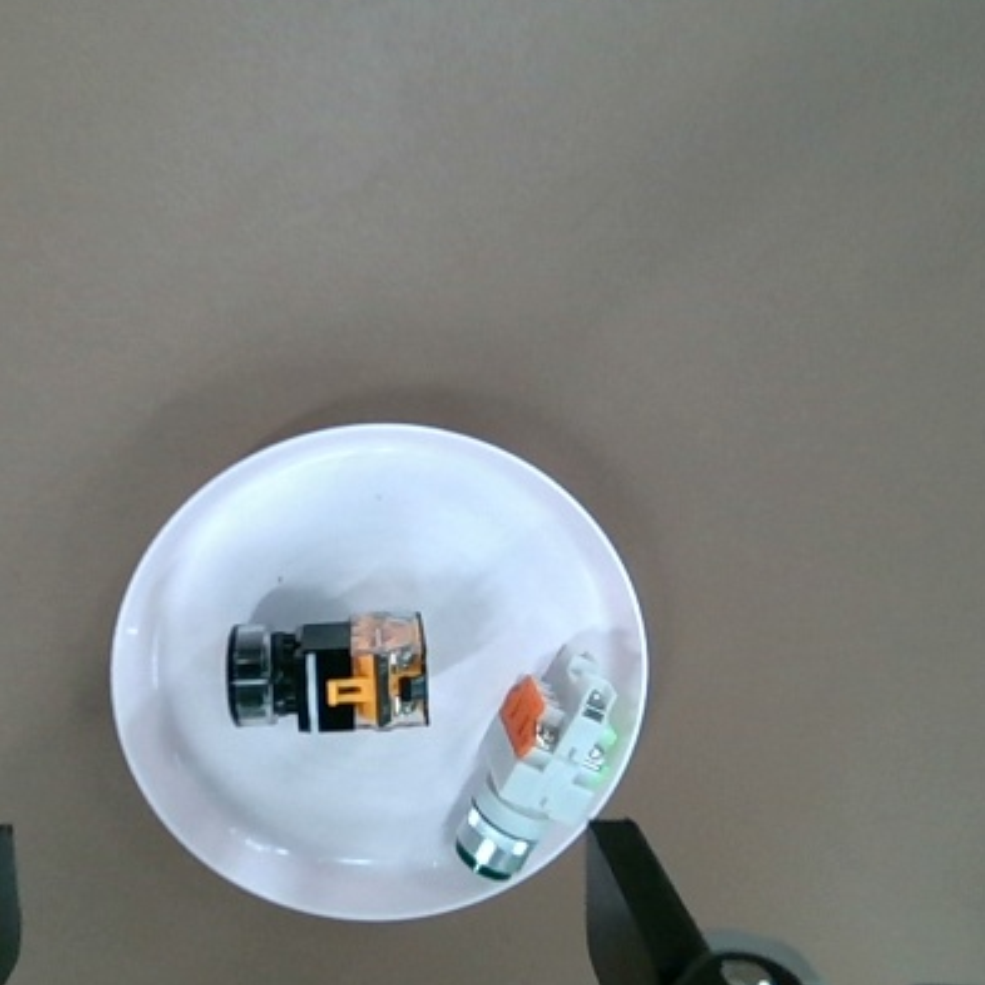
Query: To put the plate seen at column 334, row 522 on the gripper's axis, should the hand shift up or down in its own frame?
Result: up
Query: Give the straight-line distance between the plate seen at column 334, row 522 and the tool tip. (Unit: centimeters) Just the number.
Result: 17.9
